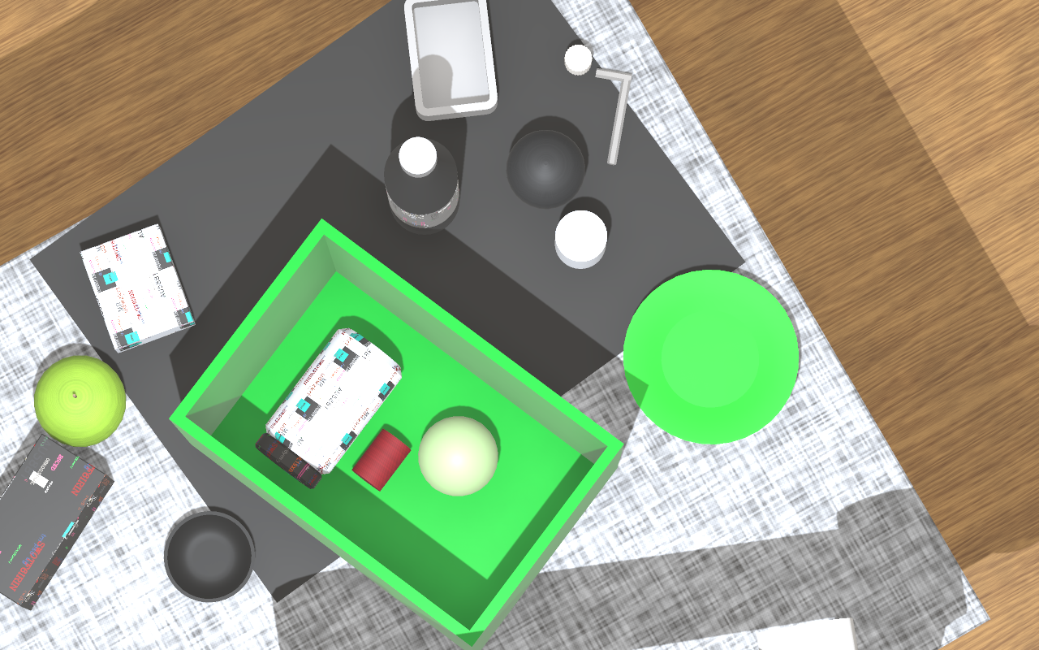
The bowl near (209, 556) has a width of 8 cm.
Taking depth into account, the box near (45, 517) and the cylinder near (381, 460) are 28 cm apart.
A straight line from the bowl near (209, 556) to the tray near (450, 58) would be 47 cm long.
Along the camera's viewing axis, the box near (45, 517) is 335 cm out.
